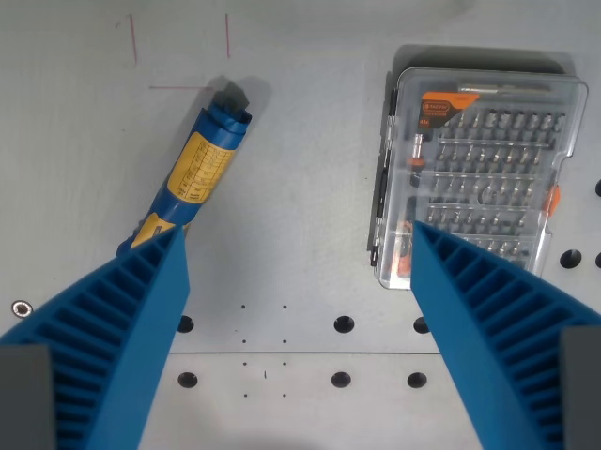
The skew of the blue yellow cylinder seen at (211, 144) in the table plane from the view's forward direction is 36°.
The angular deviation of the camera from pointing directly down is 25°.
